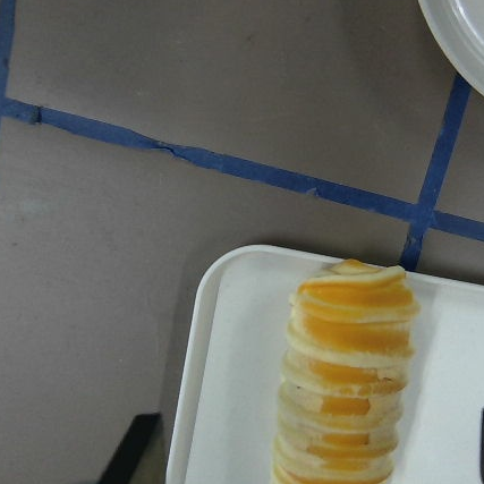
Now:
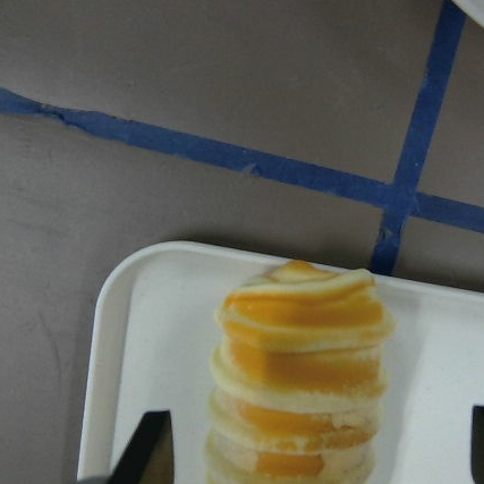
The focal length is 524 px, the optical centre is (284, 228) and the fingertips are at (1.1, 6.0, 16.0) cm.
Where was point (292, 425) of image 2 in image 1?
[350, 375]
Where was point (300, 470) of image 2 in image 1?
[354, 410]
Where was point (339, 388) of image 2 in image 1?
[383, 350]
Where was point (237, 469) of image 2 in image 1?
[306, 411]
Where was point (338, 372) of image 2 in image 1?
[382, 338]
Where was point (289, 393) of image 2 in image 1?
[348, 353]
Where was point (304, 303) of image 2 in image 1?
[360, 289]
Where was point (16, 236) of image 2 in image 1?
[132, 239]
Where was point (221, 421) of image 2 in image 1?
[294, 374]
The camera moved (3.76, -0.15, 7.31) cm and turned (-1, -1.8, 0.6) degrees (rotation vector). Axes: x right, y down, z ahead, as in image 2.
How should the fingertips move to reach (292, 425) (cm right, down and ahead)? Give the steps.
In image 1: (350, 375)
Lens distortion: small
With the camera's turn undone = (350, 375) rotated by (1, 1.8, -0.6) degrees = (368, 365)
Parallax in x = 368 - 292 = 76 px
Pixels from centre = 368 - 284 = 84 px
Depth = (focal length * move right - pixels from centre * move ahead) / parallax = (524 * 3.76 - 84 * 7.31) / 76 = (1970.24 - 614.04) / 76 = 1356.2 / 76 = 17.8 cm
Right of the camera = (x - centre x) * depth / focal length = (292 - 284) * 17.8 / 524 = 0.3 cm
Down from the camera = (y - centre y) * depth / focal length = (425 - 228) * 17.8 / 524 = 6.7 cm
Offset = (right, down, depth) - fingertips = (0.3, 6.7, 17.8) - (1.1, 6.0, 16.0) = (-0.8, 0.7, 1.8) cm
Would closing now pinch that exact spot? no
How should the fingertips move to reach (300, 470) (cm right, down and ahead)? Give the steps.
In image 1: (354, 410)
Lens distortion: small
With the camera's turn undone = (354, 410) rotated by (1, 1.8, -0.6) degrees = (372, 400)
Parallax in x = 372 - 300 = 72 px
Pixels from centre = 372 - 284 = 88 px
Depth = (focal length * move right - pixels from centre * move ahead) / parallax = (524 * 3.76 - 88 * 7.31) / 72 = (1970.24 - 643.28) / 72 = 1326.96 / 72 = 18.4 cm
Right of the camera = (x - centre x) * depth / focal length = (300 - 284) * 18.4 / 524 = 0.6 cm
Down from the camera = (y - centre y) * depth / focal length = (470 - 228) * 18.4 / 524 = 8.5 cm
Offset = (right, down, depth) - fingertips = (0.6, 8.5, 18.4) - (1.1, 6.0, 16.0) = (-0.5, 2.5, 2.4) cm
Would closing now pinch that exact spot? no
